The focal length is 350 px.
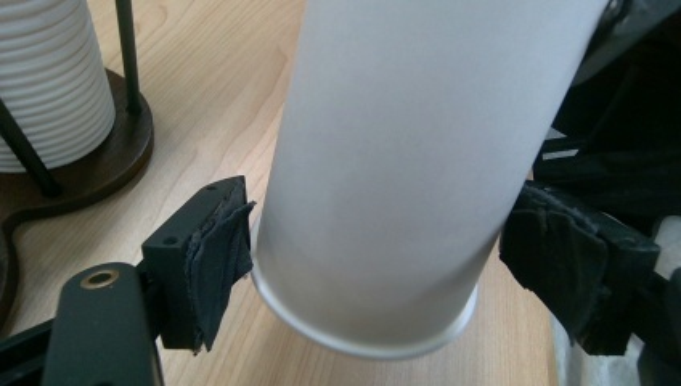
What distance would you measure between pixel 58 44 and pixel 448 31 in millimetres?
156

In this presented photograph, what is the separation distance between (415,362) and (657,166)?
258 mm

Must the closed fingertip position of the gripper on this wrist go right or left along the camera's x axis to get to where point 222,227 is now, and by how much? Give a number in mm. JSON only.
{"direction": "left", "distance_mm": 37}

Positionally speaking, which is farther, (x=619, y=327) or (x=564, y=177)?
(x=564, y=177)

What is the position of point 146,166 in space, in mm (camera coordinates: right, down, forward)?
(-111, -15, 199)

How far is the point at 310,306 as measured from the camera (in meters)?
0.094

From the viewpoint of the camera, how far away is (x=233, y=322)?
168mm

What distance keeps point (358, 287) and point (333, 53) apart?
2.19 inches

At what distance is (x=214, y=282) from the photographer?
3.04 inches

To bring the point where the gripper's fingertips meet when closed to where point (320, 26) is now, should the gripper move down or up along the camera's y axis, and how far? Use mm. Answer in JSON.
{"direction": "up", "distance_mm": 36}

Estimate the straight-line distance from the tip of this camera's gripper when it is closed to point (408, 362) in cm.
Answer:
11.7

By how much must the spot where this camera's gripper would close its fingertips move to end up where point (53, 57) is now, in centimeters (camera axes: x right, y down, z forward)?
(-12.3, -5.6, 2.5)

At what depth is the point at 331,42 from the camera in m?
0.067

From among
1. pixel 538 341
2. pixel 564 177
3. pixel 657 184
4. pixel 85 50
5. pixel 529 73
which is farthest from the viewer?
pixel 564 177

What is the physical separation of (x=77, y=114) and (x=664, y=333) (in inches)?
8.51

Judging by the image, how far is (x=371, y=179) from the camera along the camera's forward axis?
0.217 ft

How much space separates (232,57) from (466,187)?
26.0 cm

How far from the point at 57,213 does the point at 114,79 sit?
9.2cm

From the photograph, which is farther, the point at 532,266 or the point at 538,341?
the point at 538,341

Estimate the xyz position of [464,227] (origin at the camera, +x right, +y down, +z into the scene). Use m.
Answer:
(0.026, 0.007, 0.072)

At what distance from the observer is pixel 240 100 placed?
9.93 inches

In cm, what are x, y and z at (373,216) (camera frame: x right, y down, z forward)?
(0.6, 0.5, 6.9)

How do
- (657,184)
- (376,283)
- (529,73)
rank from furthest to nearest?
(657,184) > (376,283) > (529,73)

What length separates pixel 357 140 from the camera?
0.211ft

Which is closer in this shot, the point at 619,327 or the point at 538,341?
the point at 619,327

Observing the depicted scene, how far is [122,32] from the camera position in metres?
0.164

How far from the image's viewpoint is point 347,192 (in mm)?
69
